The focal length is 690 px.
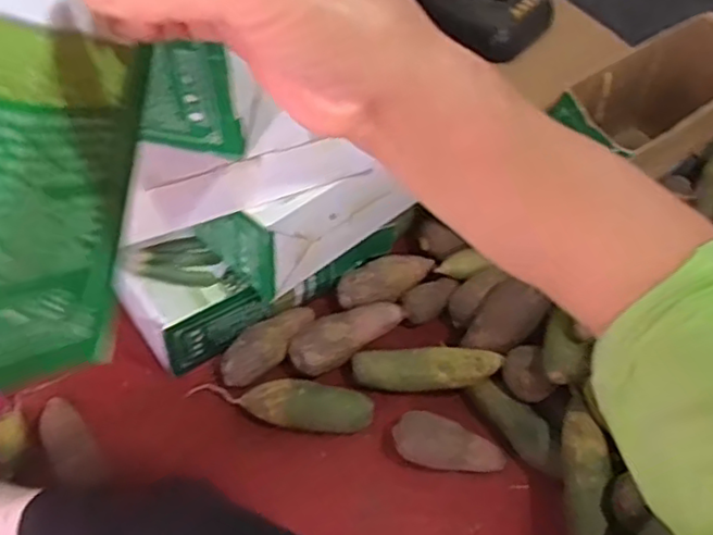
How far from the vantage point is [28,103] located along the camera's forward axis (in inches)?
9.43

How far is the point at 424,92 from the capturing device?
0.776 ft

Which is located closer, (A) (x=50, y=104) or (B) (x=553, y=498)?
(A) (x=50, y=104)

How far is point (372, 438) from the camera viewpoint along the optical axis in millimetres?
938

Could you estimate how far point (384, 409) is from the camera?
96.4cm

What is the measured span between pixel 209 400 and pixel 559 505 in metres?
0.485

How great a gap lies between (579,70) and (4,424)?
122.2cm

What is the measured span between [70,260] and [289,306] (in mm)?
706

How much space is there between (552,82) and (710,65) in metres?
0.421

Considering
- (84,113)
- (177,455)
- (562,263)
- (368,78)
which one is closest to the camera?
(368,78)

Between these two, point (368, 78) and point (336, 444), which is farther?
point (336, 444)

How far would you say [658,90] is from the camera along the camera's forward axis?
123.2 cm

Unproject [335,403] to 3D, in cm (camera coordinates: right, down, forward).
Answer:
(-2.7, 17.9, 91.1)

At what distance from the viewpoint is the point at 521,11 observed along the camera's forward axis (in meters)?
1.164

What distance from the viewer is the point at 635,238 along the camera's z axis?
0.998 ft

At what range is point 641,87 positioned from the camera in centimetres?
124.7

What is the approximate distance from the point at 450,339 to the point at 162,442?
42.5 centimetres

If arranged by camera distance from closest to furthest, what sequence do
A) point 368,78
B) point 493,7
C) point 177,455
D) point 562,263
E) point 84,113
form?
point 368,78, point 84,113, point 562,263, point 177,455, point 493,7

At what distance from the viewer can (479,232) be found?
0.309 metres

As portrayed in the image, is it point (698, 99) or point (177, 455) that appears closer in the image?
point (177, 455)

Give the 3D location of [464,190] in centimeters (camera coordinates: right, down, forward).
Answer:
(4.5, -3.2, 28.7)

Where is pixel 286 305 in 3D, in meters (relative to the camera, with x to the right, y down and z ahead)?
(-0.100, 0.054, 0.997)

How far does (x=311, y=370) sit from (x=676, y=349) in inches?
28.48
